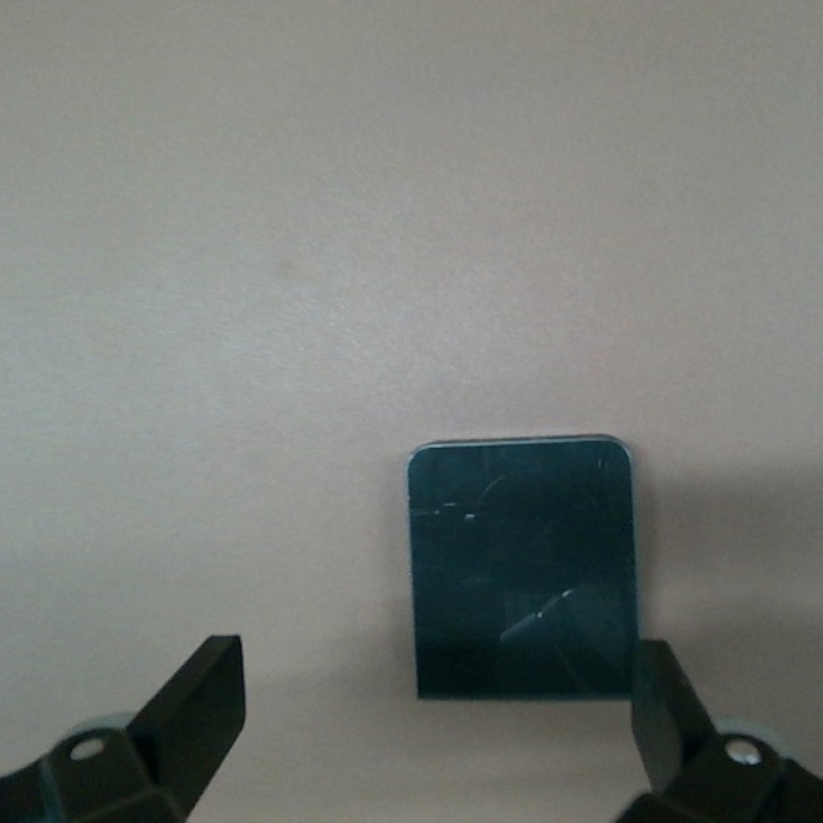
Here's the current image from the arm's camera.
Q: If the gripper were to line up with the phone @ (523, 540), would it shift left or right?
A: right
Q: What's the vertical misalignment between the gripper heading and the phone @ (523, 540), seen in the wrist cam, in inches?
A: up: 0.6 inches
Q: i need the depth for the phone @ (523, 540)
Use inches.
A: 8.3 inches
